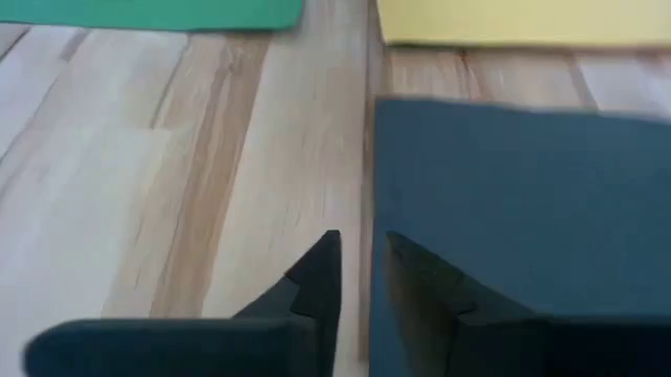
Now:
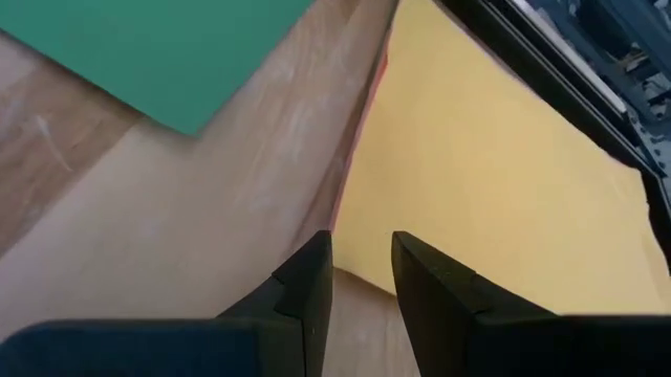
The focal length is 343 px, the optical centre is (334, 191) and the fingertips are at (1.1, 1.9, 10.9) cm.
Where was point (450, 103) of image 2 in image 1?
out of view
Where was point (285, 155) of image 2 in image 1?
[343, 23]
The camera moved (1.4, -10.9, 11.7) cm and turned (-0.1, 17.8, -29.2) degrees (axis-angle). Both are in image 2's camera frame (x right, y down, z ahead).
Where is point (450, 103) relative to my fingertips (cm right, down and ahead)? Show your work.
In image 1: out of view, so can't triangulate
Depth by eye ~ 22.5 cm
Right of the camera = (x - centre x) * depth / focal length = (450 - 334) * 22.5 / 343 = 7.6 cm
Down from the camera = (y - centre y) * depth / focal length = (103 - 191) * 22.5 / 343 = -5.8 cm
Offset = (right, down, depth) - fingertips = (7.6, -5.8, 22.5) - (1.1, 1.9, 10.9) = (6.5, -7.7, 11.6) cm
Between the fingers? no
